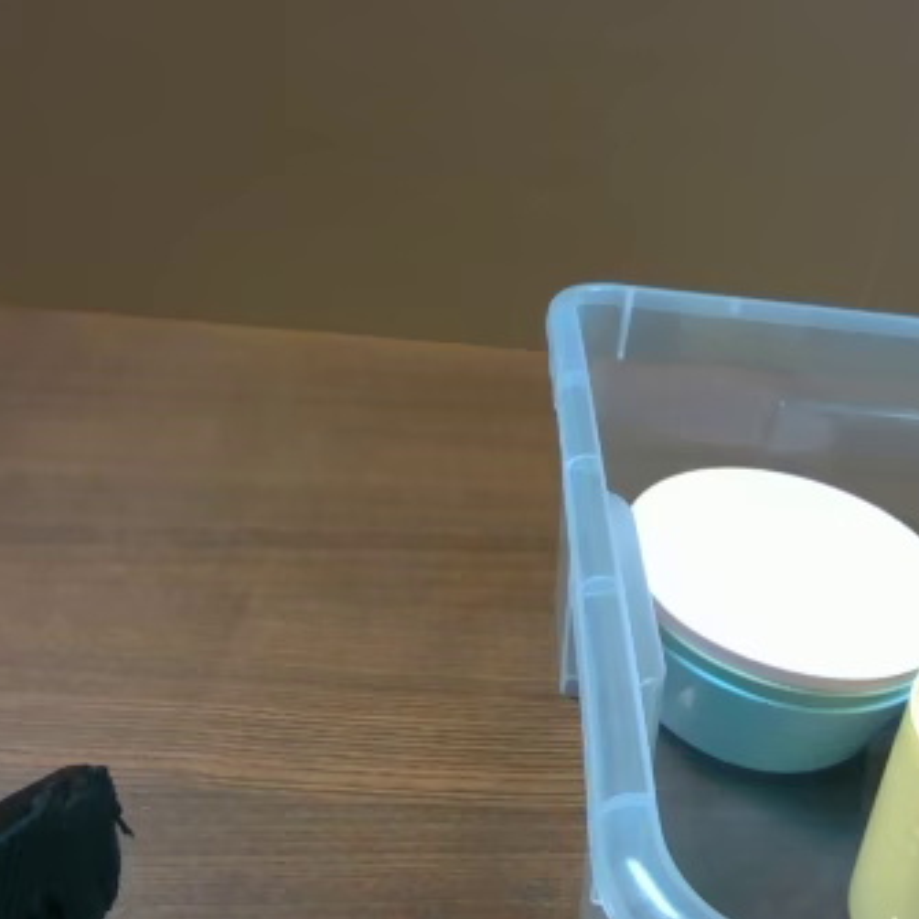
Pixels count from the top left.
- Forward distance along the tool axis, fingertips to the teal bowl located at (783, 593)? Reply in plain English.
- Depth-wise, along the approach, the teal bowl located at (783, 593) lies in front of the fingers by 18.2 centimetres.
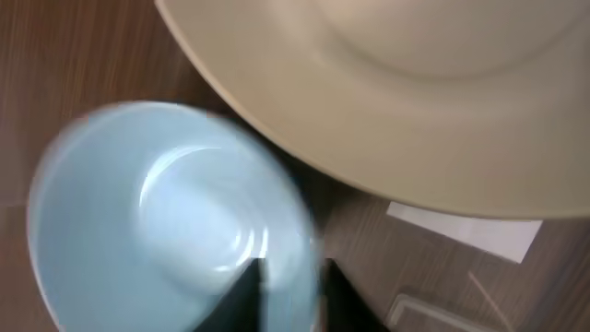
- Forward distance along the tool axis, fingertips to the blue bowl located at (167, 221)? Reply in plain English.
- Depth-wise, along the approach, the blue bowl located at (167, 221) lies in front of the fingers by 4.9 centimetres.
